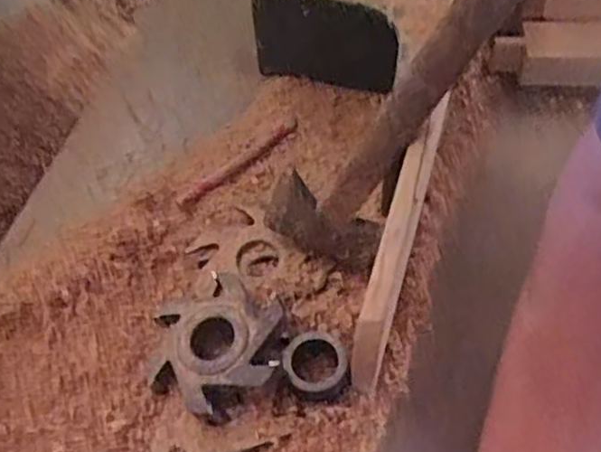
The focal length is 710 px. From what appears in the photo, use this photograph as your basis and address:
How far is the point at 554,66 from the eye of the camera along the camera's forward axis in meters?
0.682

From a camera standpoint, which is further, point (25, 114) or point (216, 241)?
point (25, 114)

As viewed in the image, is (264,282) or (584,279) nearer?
(584,279)

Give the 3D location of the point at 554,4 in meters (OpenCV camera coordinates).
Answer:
(0.234, -0.203, 0.681)

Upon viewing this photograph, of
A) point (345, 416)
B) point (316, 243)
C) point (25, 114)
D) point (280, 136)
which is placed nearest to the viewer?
point (345, 416)

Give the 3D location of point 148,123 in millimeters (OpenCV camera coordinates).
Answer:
(-150, -101, 702)

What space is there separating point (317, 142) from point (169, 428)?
29.9cm

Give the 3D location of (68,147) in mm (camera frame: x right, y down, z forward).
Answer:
(-222, -75, 675)

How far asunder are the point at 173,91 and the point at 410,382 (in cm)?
37.7

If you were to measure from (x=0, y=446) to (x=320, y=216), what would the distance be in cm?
29.8

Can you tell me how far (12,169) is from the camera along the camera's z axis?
128.7 centimetres

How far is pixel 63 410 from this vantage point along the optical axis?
52.9 cm

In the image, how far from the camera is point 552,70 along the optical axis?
2.242 feet

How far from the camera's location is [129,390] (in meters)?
0.528

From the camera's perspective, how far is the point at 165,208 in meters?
0.622

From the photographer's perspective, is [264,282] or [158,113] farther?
[158,113]

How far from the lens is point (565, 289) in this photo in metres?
0.402

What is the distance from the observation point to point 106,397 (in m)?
0.531

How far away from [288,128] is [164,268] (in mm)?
181

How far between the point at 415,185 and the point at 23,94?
1.009 m

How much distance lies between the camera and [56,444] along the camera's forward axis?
51.5 centimetres

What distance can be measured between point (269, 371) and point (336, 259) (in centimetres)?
11.8

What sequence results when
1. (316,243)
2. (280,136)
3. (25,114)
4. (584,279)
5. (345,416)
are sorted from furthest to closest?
(25,114) → (280,136) → (316,243) → (345,416) → (584,279)
